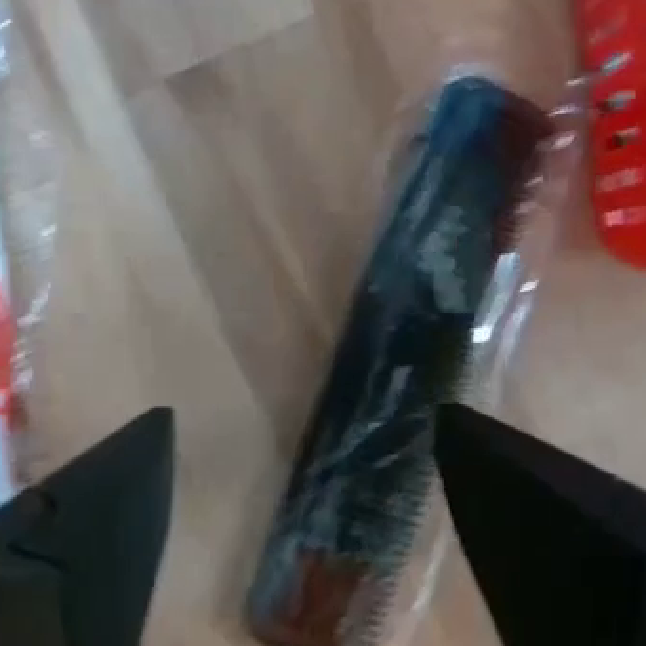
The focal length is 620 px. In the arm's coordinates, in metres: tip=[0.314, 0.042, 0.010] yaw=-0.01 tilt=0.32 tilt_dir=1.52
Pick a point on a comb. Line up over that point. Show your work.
Comb: pixel (349, 517)
Going straight down, the gripper lands at: (309, 410)
Gap right in the image ≈ 0.007 m
Gap up in the image ≈ -0.020 m
Image right, in the arm's axes = (cos(yaw), sin(yaw)) = (cos(-0.01), sin(-0.01)) = (1.000, -0.010)
Image up, in the arm's axes = (-sin(yaw), cos(yaw)) = (0.010, 1.000)
Move = gap right * image right + gap up * image up = 0.007 * (1.000, -0.010) + (-0.020) * (0.010, 1.000) = (0.007, -0.020) m
New position = tip + move = (0.314, 0.042) + (0.007, -0.020) = (0.321, 0.022) m
Length of the move = sqrt(0.007^2 + (-0.020)^2) = 0.021 m
Already lined up (within 0.02 m)? 0.021 >= 0.02, so no
